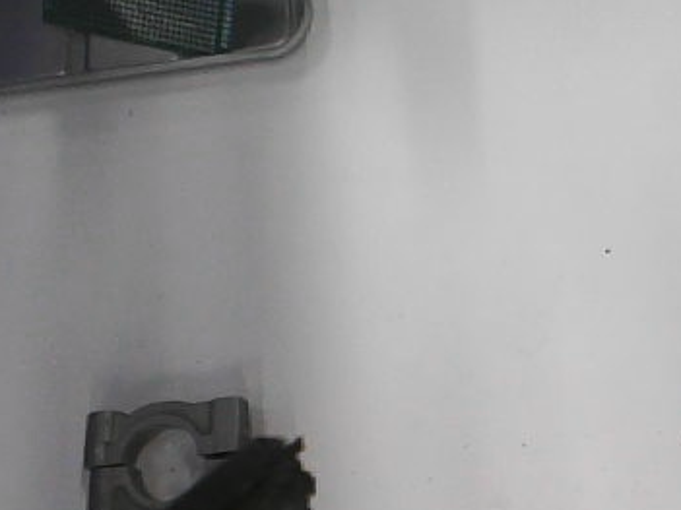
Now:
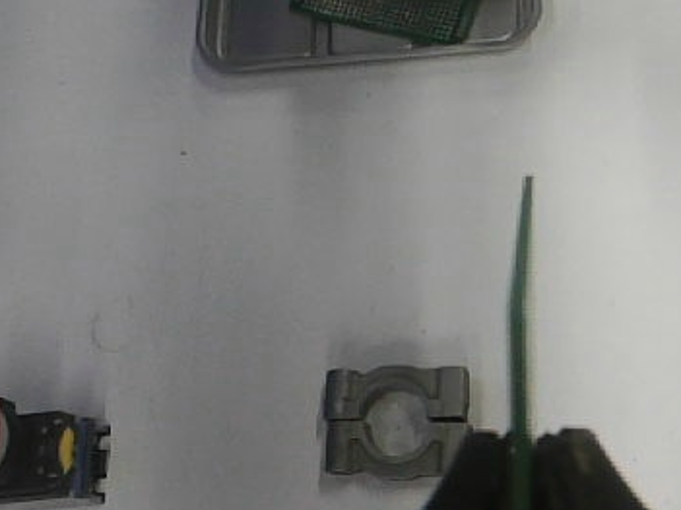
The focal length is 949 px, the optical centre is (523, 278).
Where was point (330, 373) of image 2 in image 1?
[91, 416]
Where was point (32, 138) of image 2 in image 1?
out of view
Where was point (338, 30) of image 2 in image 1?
[96, 43]
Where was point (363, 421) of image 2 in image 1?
[130, 466]
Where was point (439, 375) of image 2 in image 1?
[211, 407]
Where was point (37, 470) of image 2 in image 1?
out of view
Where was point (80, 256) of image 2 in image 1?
out of view
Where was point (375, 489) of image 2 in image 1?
out of view
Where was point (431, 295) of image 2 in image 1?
[206, 323]
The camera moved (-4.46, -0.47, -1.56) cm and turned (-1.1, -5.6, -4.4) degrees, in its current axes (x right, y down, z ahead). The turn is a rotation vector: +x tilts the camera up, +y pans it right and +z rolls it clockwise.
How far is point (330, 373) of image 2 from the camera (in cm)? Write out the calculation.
Match in image 1: (91, 416)
Lens distortion: small
Corrected for the turn = (91, 416) rotated by (1.1, 5.6, 4.4) degrees = (191, 364)
Disparity in x = 191 − 330 = -139 px
Pixels from centre = 191 − 523 = -332 px
Depth = (focal length × move right − pixels from centre × move ahead) ÷ disparity = (949 × (-4.46) − (-332) × (-1.56)) ÷ (-139) = (-4232.54 − 517.92) ÷ (-139) = -4750.46 ÷ (-139) = 34.2 cm
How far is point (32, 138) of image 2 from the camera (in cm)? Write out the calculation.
Match in image 1: out of view, so can't triangulate
Estimated depth ≈ 40.7 cm
